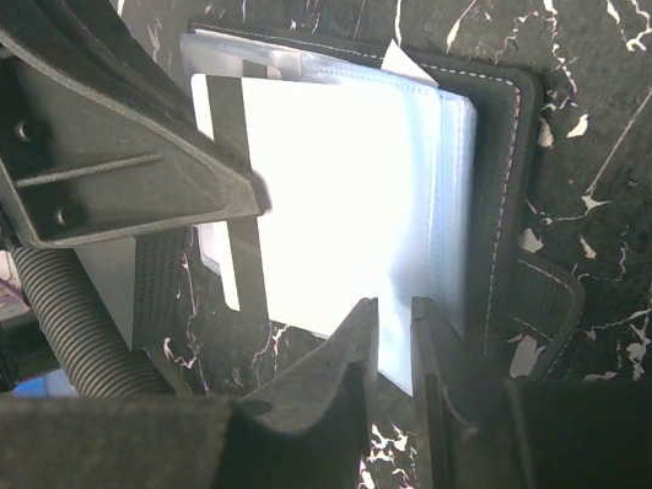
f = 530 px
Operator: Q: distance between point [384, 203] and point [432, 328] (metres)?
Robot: Around 0.046 m.
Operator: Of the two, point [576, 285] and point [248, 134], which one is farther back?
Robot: It's point [248, 134].
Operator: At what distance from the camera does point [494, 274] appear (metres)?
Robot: About 0.130 m from the camera.
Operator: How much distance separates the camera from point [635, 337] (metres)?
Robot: Depth: 0.108 m.
